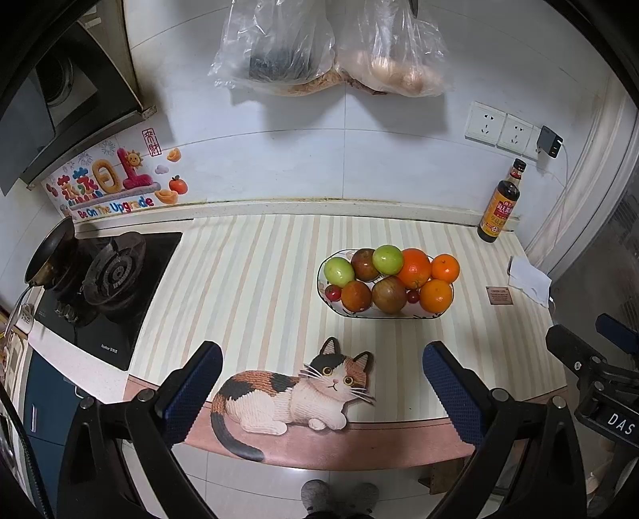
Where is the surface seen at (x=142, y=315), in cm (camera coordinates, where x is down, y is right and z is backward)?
(10.3, -41.1, -44.6)

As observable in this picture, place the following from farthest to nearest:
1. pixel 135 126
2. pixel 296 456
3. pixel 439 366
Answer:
pixel 135 126, pixel 296 456, pixel 439 366

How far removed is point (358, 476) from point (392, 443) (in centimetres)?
80.8

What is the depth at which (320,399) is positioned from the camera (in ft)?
1.176

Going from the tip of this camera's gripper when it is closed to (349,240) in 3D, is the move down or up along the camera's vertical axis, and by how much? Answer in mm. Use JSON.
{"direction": "up", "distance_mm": 105}

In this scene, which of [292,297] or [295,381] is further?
[292,297]

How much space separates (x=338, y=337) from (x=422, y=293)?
172mm

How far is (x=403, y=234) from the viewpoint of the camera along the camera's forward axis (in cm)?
57.0

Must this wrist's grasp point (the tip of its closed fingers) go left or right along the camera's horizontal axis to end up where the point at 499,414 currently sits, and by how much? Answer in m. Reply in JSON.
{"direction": "right", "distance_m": 0.058}

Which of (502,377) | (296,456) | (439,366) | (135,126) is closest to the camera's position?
(439,366)

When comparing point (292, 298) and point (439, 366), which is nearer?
point (439, 366)

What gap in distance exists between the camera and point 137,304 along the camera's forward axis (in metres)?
0.465

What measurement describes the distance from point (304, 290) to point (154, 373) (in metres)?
0.360

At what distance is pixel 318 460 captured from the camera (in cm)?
29.6

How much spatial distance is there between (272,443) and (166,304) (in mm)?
371

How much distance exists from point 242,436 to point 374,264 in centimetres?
37.2

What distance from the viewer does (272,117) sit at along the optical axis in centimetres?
41.9

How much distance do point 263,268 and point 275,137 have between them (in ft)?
0.940

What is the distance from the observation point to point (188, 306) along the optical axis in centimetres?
46.5

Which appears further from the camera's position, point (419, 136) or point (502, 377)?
point (419, 136)

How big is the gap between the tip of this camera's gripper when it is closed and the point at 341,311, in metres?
0.306

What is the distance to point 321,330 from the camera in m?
0.434

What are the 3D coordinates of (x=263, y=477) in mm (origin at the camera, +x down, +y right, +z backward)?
(943, -264, -798)

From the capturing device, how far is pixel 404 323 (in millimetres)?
434

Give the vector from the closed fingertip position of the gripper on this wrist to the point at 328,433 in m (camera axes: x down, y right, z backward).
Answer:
(0.220, 0.012, -0.193)

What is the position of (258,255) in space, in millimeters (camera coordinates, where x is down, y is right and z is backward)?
(-36, -142, -543)

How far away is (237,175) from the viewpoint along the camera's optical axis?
0.540 metres
